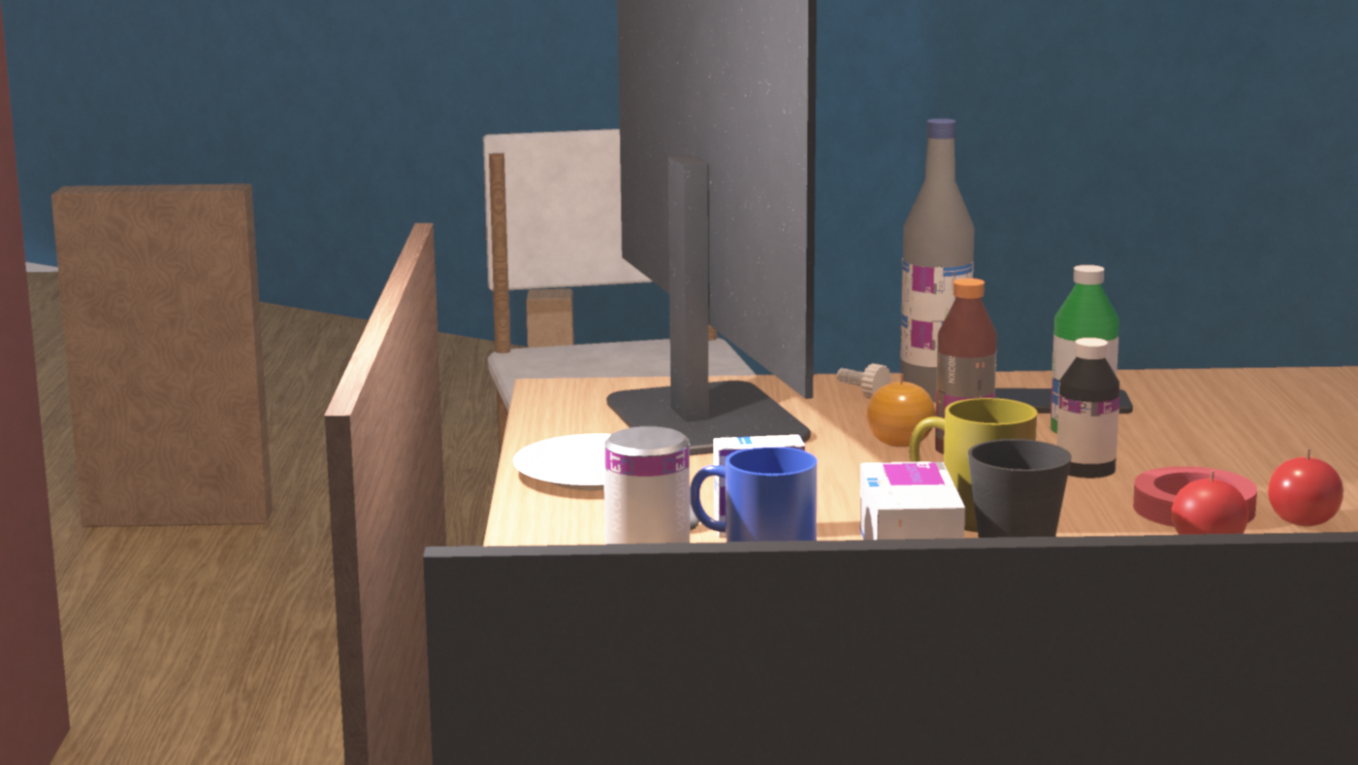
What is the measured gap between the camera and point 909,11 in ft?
15.710

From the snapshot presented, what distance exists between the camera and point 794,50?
188.6 centimetres

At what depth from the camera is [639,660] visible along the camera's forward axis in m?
1.499

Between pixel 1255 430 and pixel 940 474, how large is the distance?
49.2cm

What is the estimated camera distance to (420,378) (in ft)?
7.280

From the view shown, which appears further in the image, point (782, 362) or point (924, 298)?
point (924, 298)

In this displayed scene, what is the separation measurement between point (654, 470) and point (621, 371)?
6.220 ft

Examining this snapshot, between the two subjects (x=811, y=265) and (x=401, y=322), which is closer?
(x=811, y=265)

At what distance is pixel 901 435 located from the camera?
213.6cm

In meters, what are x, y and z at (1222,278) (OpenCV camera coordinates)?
(1.155, -0.222, 4.533)

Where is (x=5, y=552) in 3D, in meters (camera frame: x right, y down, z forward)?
(-0.967, 0.244, 3.062)

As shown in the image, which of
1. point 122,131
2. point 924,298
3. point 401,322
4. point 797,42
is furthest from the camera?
point 122,131

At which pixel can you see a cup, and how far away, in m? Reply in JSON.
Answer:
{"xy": [1018, 487], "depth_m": 1.806}

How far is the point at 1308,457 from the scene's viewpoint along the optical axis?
191.9 cm

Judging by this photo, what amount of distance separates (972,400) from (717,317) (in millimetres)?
322

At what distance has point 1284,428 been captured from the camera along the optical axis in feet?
7.264

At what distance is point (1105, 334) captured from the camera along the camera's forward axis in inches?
85.01

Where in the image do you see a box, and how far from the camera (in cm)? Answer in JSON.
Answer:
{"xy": [909, 502], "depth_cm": 181.1}

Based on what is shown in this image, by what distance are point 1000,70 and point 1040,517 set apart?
118.79 inches
